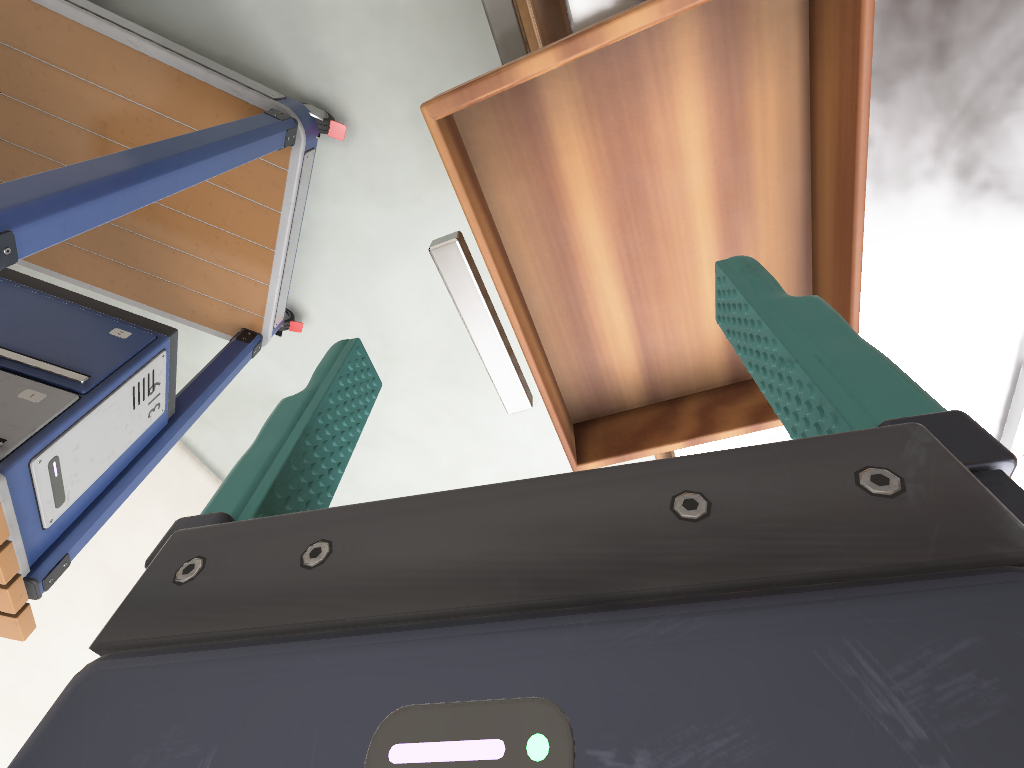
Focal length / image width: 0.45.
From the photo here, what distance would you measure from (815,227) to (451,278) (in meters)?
0.206

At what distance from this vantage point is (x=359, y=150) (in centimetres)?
102.8

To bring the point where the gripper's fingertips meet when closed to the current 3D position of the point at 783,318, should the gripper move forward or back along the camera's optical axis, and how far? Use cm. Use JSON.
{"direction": "back", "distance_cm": 4.7}

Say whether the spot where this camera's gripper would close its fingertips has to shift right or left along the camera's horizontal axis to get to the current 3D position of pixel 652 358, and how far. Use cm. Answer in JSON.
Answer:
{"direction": "right", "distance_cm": 9.0}

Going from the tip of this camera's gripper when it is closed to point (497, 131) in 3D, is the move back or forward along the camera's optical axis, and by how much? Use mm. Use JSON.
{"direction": "forward", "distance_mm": 98}

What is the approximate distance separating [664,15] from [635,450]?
23.3cm

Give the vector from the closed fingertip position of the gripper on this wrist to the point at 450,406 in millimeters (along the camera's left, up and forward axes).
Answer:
(192, -85, 1282)

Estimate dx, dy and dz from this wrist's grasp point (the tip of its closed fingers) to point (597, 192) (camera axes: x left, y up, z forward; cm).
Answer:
(-4.1, 8.9, 11.4)

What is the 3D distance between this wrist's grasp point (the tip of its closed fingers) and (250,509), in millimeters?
92

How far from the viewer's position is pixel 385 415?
1.464m

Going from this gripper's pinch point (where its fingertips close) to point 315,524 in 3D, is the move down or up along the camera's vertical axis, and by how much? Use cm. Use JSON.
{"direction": "down", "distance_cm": 3.9}

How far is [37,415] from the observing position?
565mm

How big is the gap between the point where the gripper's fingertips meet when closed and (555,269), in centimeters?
15.2

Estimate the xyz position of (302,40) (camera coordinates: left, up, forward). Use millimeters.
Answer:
(404, 662, 918)

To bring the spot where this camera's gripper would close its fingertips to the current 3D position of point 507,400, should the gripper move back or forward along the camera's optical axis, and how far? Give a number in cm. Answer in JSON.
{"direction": "forward", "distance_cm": 15.4}

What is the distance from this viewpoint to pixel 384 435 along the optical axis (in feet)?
4.965

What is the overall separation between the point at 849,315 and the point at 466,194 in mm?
213

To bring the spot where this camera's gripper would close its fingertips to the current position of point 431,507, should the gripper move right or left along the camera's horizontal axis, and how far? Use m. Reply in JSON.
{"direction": "left", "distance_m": 0.018}

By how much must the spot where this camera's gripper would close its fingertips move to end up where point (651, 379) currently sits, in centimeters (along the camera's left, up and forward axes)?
(-9.3, -1.4, 18.7)

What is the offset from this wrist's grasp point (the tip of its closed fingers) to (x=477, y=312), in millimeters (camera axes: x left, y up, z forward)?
(26, 23, 118)
